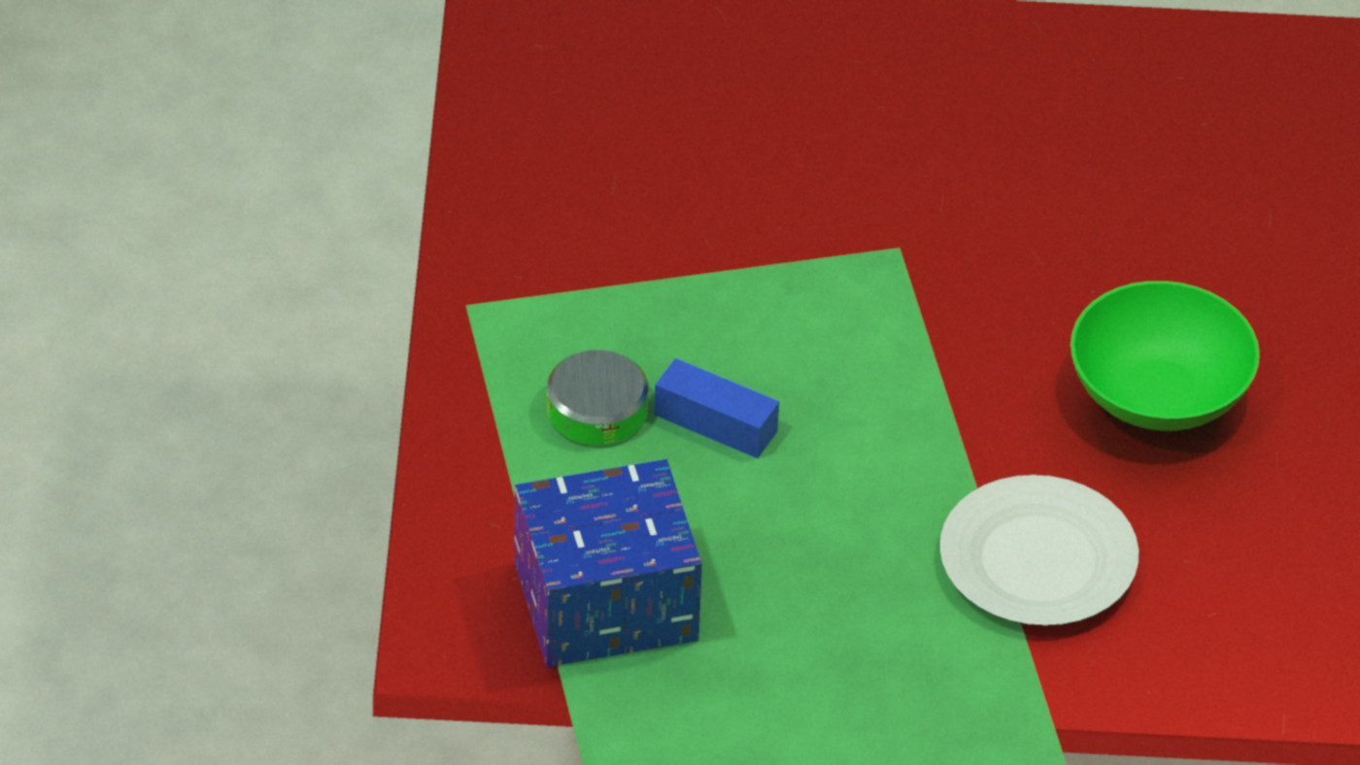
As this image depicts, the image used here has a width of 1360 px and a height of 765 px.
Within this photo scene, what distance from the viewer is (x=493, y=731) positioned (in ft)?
19.35

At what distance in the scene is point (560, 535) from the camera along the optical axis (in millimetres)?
4959

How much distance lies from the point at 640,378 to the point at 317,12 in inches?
59.07

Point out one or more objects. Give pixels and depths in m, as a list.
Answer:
- box (607, 562): 4.940 m
- block (716, 408): 5.138 m

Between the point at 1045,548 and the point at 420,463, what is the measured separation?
1.726 feet

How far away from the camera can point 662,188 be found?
536.5 centimetres

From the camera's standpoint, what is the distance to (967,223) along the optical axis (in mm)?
5346

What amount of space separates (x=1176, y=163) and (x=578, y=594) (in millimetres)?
787

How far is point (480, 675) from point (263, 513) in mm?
1130

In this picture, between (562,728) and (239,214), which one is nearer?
(562,728)

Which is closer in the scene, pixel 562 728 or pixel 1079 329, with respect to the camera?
pixel 1079 329

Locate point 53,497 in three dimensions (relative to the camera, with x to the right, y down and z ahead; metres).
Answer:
(-0.619, 0.114, 6.088)

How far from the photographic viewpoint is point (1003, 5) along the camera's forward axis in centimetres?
553.3

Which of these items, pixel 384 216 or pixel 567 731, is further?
pixel 384 216

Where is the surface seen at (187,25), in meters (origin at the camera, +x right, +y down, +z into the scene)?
(-0.524, -0.379, 6.548)

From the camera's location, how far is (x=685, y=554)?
16.233 ft

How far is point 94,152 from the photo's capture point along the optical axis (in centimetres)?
641.5

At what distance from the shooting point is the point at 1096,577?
16.610 ft
